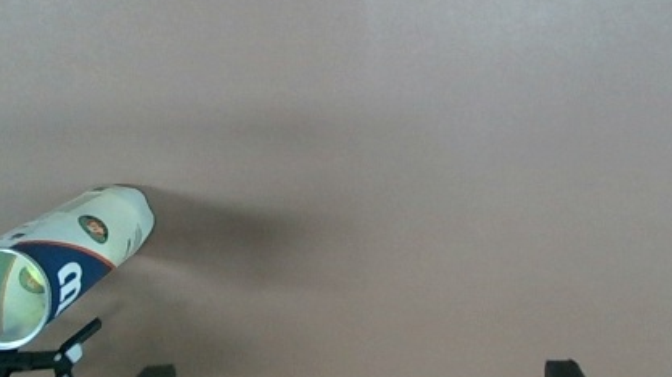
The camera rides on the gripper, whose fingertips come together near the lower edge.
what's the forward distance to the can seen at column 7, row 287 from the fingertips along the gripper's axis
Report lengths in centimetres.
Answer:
around 31.2cm
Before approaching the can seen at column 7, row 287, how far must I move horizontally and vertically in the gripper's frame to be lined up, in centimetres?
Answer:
29.5cm to the left and 8.7cm down
